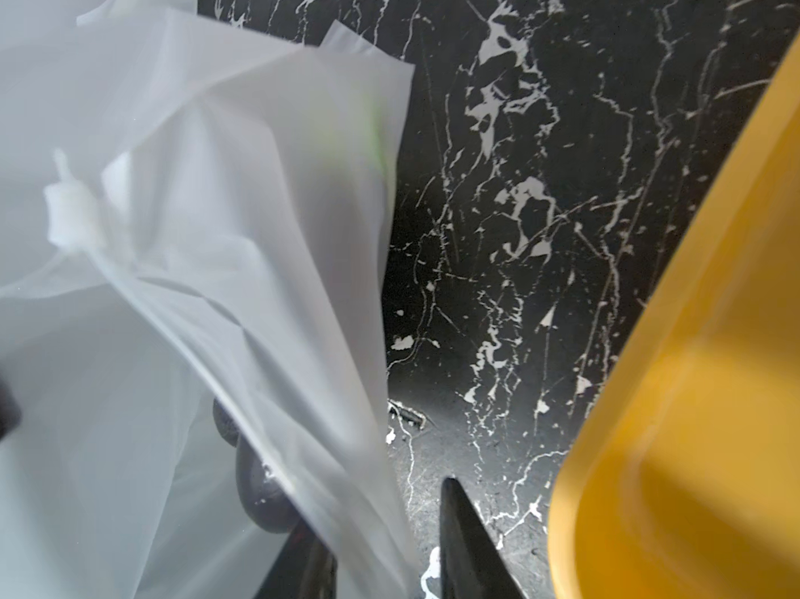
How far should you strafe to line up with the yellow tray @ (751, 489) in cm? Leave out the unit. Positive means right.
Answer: 13.8
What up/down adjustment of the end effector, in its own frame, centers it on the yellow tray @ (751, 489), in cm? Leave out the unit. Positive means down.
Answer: 4.4
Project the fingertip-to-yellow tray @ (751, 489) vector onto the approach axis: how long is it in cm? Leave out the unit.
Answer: 3.5
